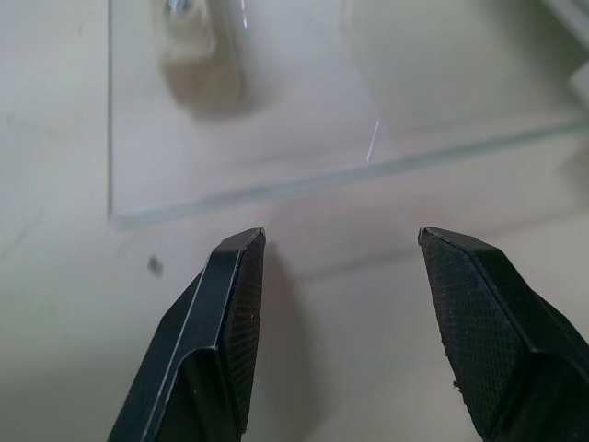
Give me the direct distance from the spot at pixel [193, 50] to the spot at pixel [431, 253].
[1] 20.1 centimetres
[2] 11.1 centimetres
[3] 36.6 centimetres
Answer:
[2] 11.1 centimetres
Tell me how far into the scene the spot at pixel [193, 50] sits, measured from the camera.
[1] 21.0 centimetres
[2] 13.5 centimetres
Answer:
[2] 13.5 centimetres
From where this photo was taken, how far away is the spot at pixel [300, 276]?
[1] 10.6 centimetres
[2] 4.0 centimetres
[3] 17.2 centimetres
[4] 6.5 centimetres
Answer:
[1] 10.6 centimetres
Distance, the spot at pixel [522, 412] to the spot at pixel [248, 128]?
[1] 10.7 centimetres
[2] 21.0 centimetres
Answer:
[1] 10.7 centimetres
